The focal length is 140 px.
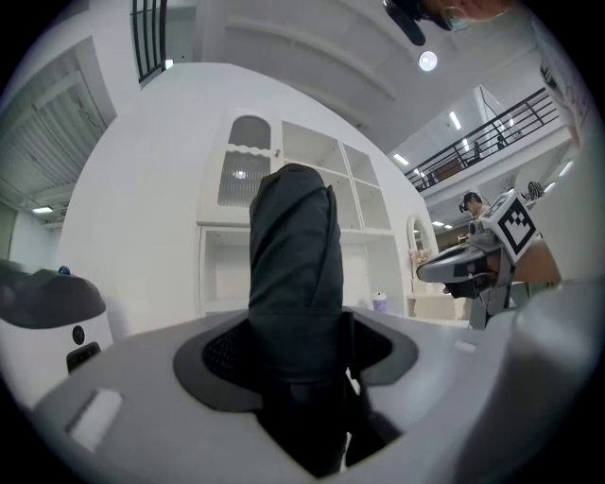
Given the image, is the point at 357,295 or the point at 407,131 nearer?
the point at 357,295

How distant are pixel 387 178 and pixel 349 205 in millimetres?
1240

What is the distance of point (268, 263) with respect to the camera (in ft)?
0.331

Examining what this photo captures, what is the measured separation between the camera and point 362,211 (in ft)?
3.290

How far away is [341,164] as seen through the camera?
2.600ft

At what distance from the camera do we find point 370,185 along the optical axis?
815 millimetres

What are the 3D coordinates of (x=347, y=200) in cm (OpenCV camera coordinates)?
(26.0, -21.2, 75.4)

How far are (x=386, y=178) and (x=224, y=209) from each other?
1.782 metres

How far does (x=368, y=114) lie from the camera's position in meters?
3.466

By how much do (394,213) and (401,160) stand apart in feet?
17.172

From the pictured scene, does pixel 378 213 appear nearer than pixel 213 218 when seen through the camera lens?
No

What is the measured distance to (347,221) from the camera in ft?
2.481

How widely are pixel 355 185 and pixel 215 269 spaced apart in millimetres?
884

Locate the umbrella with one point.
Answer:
[294, 275]

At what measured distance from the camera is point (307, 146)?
85.2 cm

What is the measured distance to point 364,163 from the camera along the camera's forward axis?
961mm

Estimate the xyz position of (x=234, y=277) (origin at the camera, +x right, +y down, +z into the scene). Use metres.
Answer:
(-0.302, 0.178, 0.611)

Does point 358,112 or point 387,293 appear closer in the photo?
point 387,293
